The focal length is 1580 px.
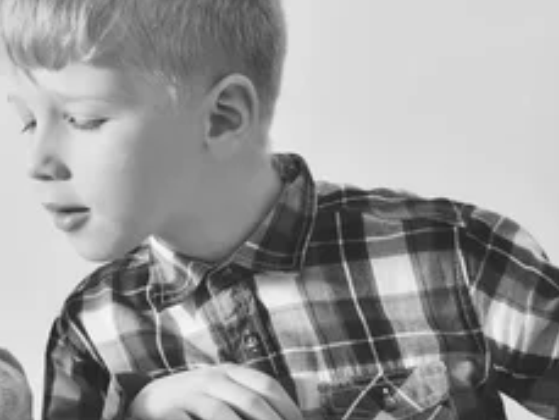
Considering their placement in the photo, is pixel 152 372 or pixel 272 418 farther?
pixel 152 372

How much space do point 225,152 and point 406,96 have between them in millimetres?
210

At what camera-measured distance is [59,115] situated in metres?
0.99

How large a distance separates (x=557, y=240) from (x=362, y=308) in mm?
187

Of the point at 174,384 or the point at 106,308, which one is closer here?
the point at 174,384

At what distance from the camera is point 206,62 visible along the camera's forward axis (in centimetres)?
105

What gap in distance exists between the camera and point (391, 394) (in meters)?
1.10

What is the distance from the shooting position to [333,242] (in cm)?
114

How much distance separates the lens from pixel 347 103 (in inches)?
48.5

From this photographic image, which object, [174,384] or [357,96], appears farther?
[357,96]

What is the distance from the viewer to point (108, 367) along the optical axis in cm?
114

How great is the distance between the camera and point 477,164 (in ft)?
4.00

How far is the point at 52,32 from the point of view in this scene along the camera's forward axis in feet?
3.27

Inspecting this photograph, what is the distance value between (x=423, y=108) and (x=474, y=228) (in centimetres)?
12

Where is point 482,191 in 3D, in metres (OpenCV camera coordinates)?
(0.15, -0.01, 1.22)

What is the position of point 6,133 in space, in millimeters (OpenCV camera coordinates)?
(-220, -62, 1269)

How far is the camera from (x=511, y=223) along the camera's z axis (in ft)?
3.77

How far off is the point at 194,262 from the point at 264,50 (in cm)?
16

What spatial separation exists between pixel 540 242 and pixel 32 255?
40cm

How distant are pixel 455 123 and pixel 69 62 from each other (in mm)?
351

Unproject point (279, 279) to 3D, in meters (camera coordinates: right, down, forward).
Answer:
(0.00, 0.05, 1.12)
